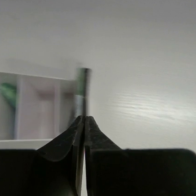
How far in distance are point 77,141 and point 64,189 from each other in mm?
36

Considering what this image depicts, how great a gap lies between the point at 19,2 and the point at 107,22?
20.5cm

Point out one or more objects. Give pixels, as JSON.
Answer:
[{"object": "thin dark pen", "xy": [85, 84]}]

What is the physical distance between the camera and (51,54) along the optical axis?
37.9 centimetres

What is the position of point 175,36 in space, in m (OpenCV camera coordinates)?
(0.168, -0.134, 0.398)

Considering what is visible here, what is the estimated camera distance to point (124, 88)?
1.209 feet

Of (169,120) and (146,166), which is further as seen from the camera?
(169,120)

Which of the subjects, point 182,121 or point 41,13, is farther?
point 41,13

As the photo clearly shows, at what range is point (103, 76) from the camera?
37.2cm

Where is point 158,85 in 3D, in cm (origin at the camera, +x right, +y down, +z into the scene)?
(12.2, -2.6, 37.2)

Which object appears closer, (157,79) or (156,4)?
(157,79)

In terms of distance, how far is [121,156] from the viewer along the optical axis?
33 mm

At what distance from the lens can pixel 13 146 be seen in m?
0.335

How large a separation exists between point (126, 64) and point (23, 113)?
0.228 m

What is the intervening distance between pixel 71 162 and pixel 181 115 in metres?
0.332

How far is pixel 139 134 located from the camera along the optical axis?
35.0cm

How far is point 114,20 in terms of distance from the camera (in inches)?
15.81

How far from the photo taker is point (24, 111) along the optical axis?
25.9cm
